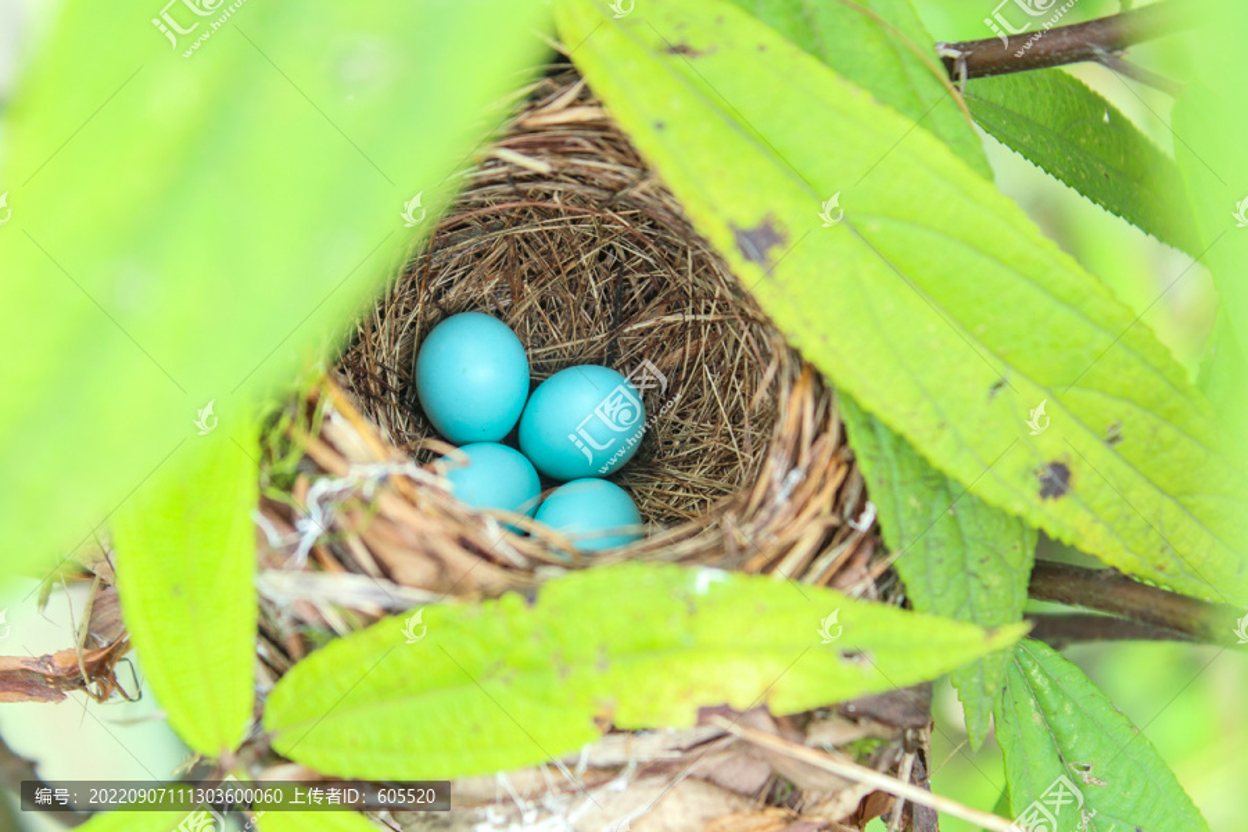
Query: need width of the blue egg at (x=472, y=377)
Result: 2.1 centimeters
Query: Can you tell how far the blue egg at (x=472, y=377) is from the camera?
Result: 18.6 centimeters
